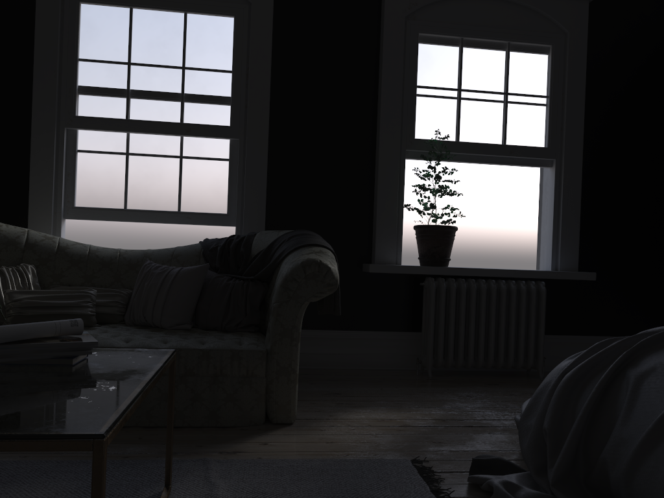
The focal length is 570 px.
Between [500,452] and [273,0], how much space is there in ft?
13.0

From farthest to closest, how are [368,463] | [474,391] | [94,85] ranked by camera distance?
[94,85] > [474,391] > [368,463]

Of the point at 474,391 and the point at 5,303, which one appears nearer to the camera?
the point at 5,303

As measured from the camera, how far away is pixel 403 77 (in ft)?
16.2

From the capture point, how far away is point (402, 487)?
2.40 meters

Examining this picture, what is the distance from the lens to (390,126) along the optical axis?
487 centimetres

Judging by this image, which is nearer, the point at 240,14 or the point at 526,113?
the point at 240,14

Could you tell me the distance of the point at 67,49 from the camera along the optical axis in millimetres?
4547

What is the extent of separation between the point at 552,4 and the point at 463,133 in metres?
1.38

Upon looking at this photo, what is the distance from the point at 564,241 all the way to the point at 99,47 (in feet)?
13.9

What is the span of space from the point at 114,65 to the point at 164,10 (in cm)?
60

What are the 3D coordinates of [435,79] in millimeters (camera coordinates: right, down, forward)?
(894, -1566, 4972)

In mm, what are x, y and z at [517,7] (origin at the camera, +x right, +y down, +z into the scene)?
(1633, -2224, 5054)

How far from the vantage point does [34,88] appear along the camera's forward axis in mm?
4490

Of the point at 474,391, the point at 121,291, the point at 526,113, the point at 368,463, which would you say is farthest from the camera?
the point at 526,113

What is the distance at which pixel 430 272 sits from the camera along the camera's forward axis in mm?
4761

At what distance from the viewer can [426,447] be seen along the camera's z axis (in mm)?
2951

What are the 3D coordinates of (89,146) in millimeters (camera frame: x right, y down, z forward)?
(-1960, -920, 4654)

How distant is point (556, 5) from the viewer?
5.05 meters

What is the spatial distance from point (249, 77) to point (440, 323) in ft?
8.36

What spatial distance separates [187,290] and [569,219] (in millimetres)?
3366

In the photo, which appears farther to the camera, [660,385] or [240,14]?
[240,14]

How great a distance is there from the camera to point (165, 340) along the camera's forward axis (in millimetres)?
3310
